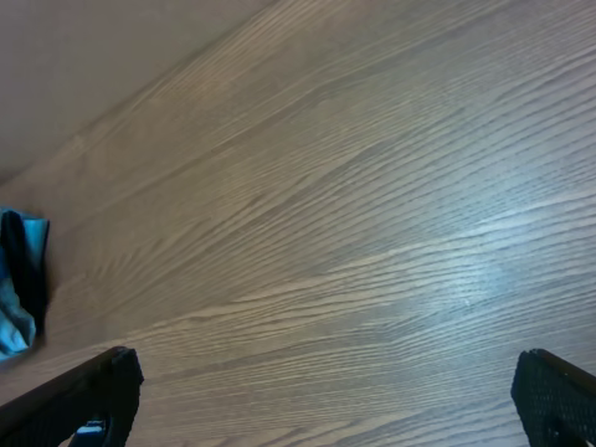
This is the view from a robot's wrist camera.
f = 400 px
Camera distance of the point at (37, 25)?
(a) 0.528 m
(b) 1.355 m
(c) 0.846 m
a
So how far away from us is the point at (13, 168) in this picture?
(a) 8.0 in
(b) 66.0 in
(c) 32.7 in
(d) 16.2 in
c
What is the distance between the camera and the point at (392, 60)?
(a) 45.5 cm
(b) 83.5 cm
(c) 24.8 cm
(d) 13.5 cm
a
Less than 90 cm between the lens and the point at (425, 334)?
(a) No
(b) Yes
b
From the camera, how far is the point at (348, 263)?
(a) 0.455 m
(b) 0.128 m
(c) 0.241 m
a
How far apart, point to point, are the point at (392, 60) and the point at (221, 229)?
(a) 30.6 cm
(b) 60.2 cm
a
